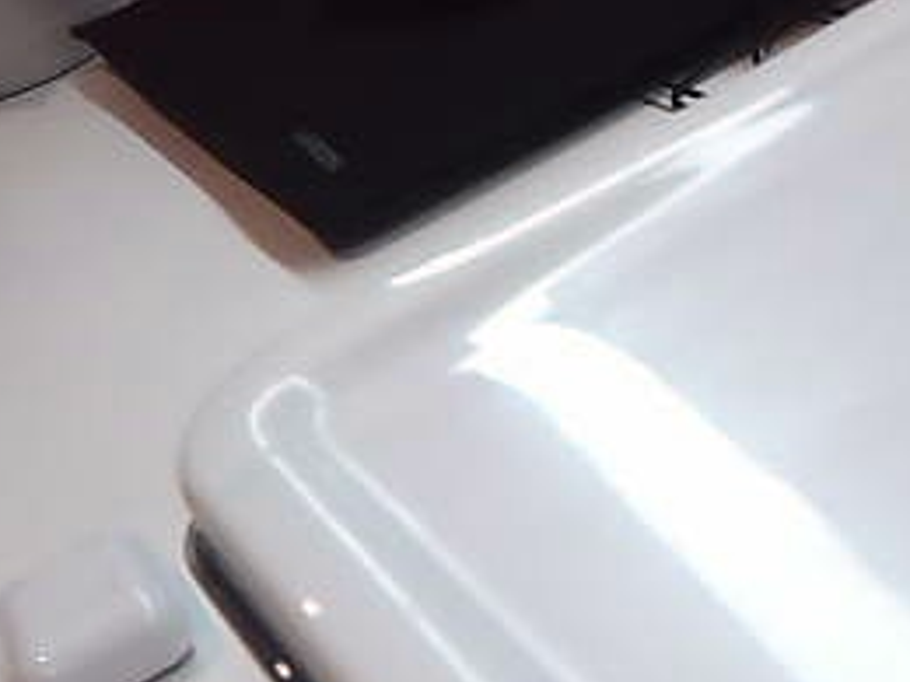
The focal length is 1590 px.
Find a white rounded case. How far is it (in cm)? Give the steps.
Pixel: (96, 631)
Endpoints: (8, 673), (169, 581)
Apparent span = sqrt((169 - 8)^2 + (673 - 581)^2) = 185 px
Actual span ≈ 4.3 cm
Distance = focal length * actual span / apparent span = 1590 * 4.3 / 185 = 37.0 cm
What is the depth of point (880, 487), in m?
0.131
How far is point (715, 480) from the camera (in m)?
0.134
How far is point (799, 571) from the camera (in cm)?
12.5
